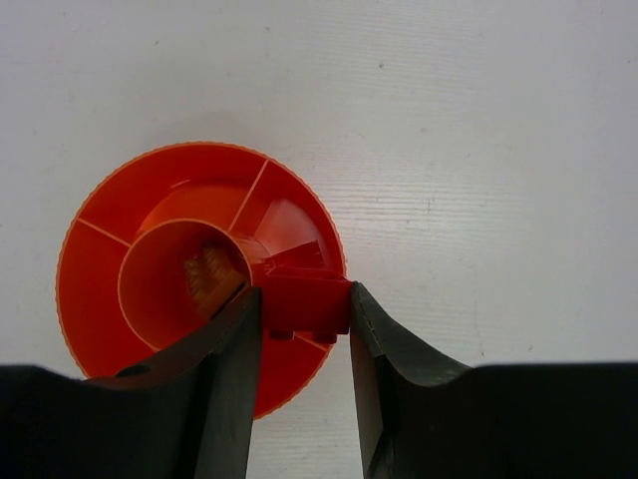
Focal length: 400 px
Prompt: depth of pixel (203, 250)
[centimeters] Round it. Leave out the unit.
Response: 23

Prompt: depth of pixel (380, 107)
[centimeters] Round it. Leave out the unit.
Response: 30

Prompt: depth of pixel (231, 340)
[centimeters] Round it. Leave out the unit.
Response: 9

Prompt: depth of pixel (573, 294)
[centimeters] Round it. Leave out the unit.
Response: 30

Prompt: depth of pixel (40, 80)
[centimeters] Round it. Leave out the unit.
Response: 30

